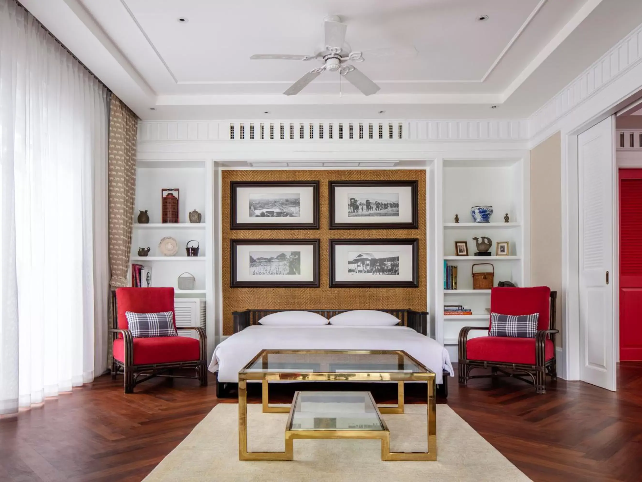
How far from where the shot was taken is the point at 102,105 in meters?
4.97

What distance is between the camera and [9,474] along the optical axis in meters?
2.40

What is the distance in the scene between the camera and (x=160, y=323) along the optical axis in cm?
464

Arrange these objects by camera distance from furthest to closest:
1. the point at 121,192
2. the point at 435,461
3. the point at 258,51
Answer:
the point at 121,192 > the point at 258,51 > the point at 435,461

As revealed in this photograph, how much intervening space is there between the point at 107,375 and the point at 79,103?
2606 mm

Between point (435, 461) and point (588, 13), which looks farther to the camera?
point (588, 13)

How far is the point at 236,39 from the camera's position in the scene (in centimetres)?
395

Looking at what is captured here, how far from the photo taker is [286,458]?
2573 mm

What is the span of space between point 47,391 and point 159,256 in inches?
84.4

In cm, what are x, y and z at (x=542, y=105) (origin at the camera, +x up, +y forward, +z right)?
(144, 521, 236)

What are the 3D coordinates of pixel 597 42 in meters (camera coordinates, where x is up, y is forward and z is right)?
(1.51, 3.74, 2.11)

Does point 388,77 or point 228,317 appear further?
point 228,317

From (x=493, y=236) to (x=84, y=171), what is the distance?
4.54 m

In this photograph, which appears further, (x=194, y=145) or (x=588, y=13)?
(x=194, y=145)

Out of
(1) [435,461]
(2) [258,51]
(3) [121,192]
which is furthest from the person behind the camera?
(3) [121,192]

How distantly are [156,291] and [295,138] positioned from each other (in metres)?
2.28

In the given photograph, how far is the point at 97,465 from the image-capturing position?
254 centimetres

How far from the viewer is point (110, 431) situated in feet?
10.2

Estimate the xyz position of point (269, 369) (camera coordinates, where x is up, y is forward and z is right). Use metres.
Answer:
(-0.73, 2.81, -0.29)

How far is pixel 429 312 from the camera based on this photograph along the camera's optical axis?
578 cm

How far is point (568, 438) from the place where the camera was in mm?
2937

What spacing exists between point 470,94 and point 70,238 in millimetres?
4128

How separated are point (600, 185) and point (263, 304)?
3724 mm
